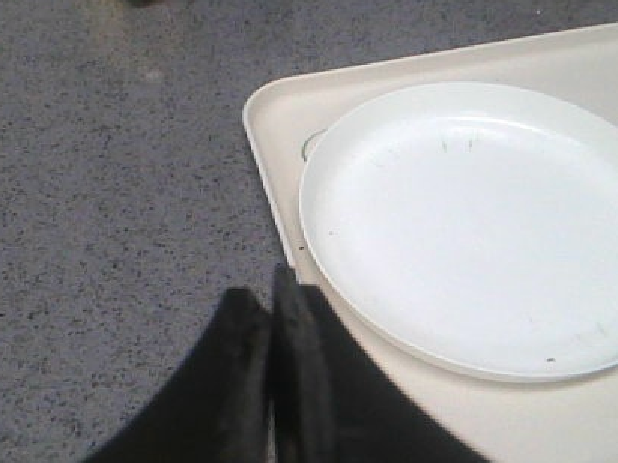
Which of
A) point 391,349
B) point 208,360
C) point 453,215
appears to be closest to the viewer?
point 208,360

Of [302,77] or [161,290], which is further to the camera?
[302,77]

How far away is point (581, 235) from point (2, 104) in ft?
1.090

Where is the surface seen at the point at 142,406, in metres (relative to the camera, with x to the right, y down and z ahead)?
(-0.069, 0.072, 0.309)

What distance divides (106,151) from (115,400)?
15.3cm

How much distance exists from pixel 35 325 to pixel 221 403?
0.275 meters

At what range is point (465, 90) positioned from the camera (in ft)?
1.364

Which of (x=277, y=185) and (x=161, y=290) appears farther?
(x=277, y=185)

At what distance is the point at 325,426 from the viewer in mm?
80

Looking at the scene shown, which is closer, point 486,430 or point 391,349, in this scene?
point 486,430

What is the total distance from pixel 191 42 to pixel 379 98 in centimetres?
14.5

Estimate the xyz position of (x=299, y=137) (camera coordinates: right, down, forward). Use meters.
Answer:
(-0.005, -0.053, 0.414)

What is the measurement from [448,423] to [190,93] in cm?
24.5

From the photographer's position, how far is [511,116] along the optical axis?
1.358ft

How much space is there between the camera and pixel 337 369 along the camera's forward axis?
92mm

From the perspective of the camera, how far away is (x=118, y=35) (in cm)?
48.0

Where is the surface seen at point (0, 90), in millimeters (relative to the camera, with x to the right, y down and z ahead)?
(-190, -86, 441)

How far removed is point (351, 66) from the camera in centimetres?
46.1

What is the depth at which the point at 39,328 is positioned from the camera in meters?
0.333

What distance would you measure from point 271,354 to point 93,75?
380 mm

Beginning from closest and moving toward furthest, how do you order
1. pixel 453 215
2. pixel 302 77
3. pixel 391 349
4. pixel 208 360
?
pixel 208 360, pixel 391 349, pixel 453 215, pixel 302 77

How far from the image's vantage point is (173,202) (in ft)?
1.257

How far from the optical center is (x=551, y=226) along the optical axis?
0.372m
